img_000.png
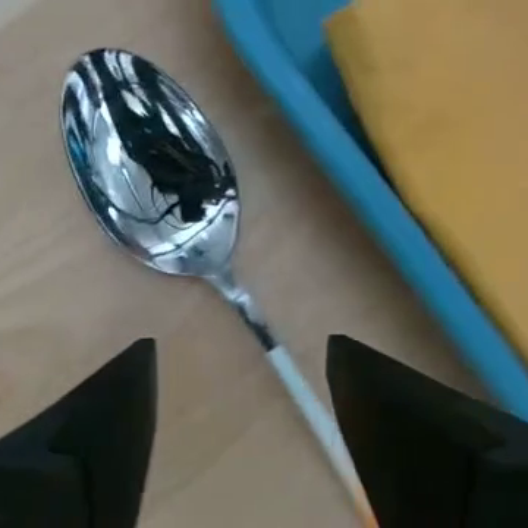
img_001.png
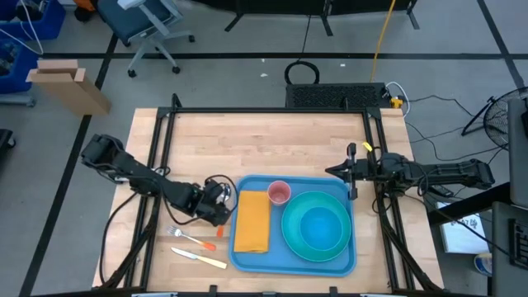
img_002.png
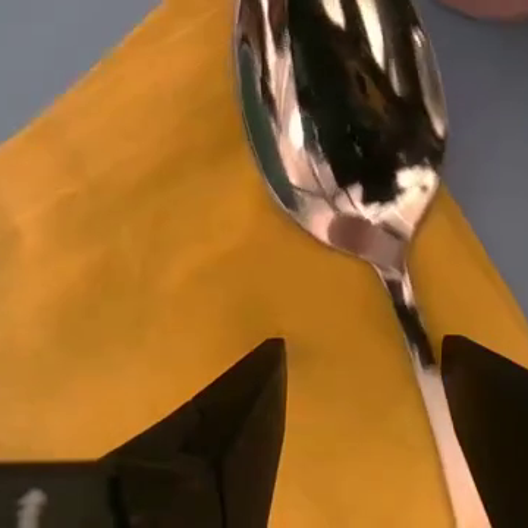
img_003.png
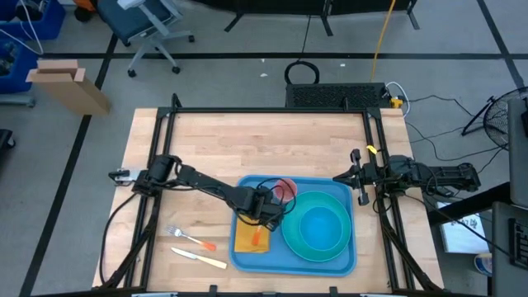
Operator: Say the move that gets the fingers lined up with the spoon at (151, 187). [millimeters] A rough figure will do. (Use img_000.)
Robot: left by 23; up by 31
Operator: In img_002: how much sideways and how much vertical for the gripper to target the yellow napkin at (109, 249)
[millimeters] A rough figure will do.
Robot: left by 57; up by 23
